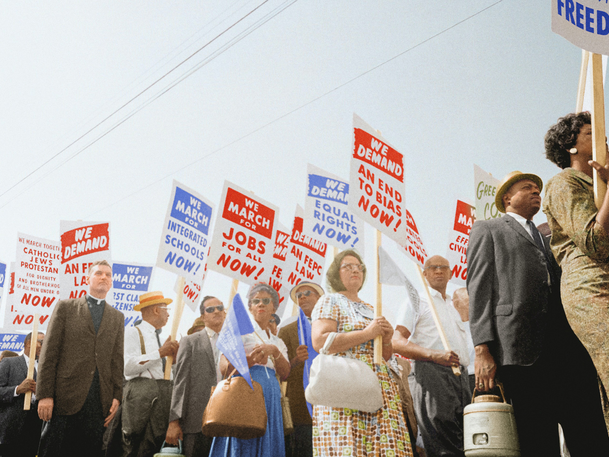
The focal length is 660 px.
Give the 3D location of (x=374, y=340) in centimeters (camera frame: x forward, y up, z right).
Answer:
(460, -78, 48)

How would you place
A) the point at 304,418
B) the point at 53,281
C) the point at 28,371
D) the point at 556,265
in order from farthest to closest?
the point at 53,281, the point at 28,371, the point at 304,418, the point at 556,265

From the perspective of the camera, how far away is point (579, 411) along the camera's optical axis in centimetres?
332

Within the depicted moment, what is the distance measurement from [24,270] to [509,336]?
8858 millimetres

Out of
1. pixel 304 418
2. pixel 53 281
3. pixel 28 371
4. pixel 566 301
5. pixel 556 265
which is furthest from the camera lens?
pixel 53 281

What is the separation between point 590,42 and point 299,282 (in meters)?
6.10

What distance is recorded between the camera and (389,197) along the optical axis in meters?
6.00

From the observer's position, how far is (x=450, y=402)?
5.42m

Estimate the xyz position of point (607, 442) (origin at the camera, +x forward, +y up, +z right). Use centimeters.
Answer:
(323, -105, 149)

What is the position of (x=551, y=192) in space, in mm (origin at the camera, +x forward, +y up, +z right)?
(3279, 176, 1228)

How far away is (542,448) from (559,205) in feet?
3.94

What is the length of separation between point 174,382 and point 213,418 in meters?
1.70

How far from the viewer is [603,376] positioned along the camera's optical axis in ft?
9.15

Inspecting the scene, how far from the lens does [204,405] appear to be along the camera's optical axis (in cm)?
655

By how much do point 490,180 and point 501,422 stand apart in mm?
4883

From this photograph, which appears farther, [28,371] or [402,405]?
[28,371]

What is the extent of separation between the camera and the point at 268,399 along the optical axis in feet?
18.9

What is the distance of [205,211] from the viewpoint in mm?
8711

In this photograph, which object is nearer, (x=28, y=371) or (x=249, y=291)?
(x=249, y=291)

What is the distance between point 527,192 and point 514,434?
1455mm

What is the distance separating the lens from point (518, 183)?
403cm

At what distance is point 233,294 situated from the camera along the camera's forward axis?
8010 millimetres

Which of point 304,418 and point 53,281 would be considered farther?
point 53,281
